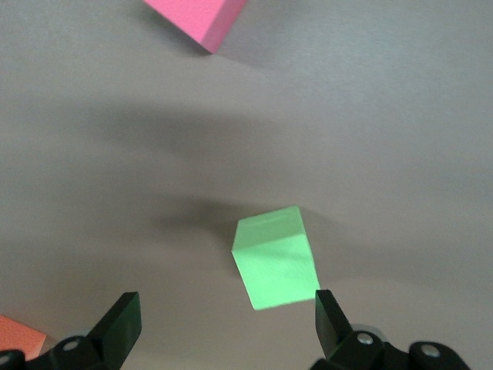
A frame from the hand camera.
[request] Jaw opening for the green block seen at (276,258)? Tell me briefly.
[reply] About 6 cm.
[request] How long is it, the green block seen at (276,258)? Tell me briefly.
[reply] About 8 cm.
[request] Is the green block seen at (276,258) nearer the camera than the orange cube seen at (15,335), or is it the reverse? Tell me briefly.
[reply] The green block is closest.
